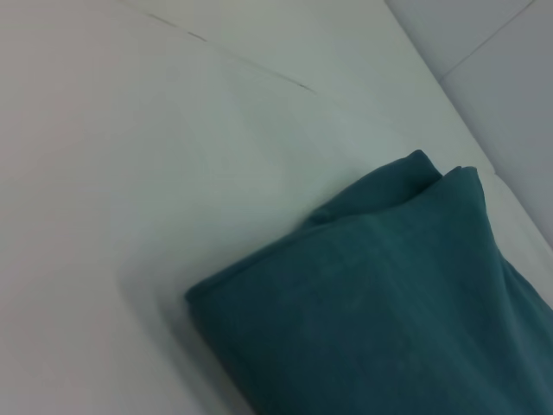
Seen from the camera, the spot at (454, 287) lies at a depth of 266 mm.
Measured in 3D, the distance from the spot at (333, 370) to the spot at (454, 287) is 99 mm.
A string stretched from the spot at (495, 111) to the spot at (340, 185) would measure 515 mm.
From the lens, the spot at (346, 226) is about 254 mm away.
